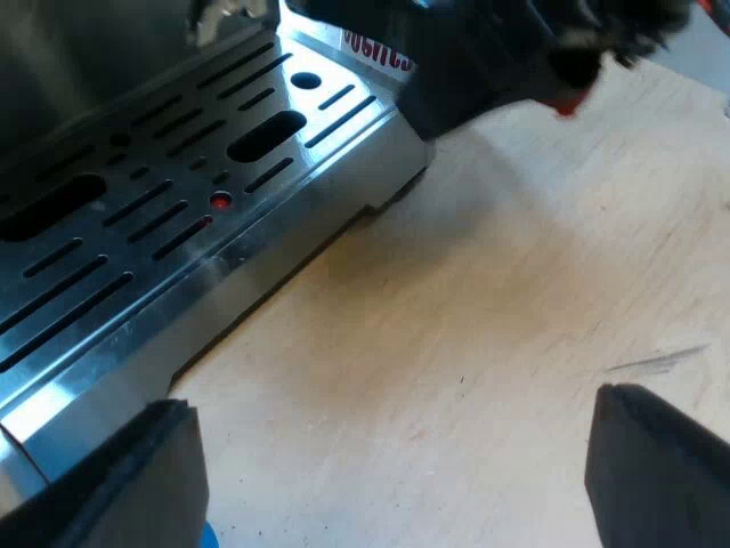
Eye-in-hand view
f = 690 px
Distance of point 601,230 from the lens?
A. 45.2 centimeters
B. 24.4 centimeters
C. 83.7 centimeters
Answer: A
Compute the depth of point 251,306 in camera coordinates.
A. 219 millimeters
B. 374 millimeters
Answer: B
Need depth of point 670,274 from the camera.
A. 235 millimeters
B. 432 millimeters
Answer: B
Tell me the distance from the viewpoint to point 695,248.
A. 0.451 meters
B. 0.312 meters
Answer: A
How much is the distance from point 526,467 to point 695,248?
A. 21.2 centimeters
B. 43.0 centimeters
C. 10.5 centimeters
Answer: A
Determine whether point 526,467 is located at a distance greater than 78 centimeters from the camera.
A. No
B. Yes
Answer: A
